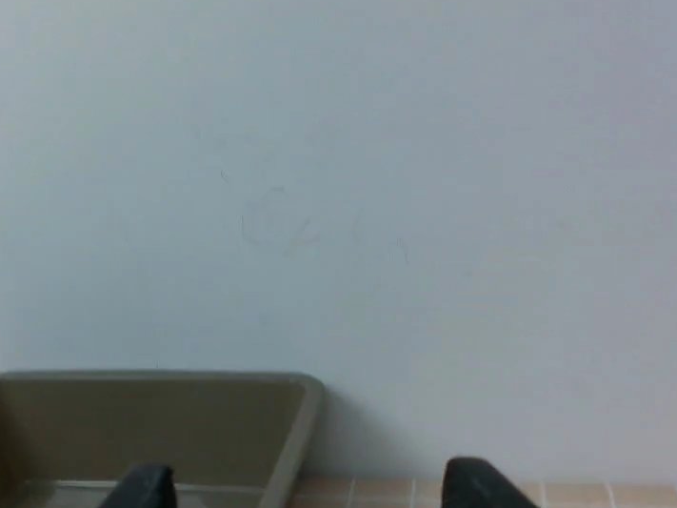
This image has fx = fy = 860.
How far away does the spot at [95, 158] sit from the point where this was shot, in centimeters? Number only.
64.6
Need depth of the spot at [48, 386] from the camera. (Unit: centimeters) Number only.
69.2
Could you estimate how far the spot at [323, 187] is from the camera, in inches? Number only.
24.8
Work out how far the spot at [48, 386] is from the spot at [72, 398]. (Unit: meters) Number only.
0.023
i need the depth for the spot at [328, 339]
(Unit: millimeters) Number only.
671
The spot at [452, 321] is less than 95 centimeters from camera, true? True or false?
True
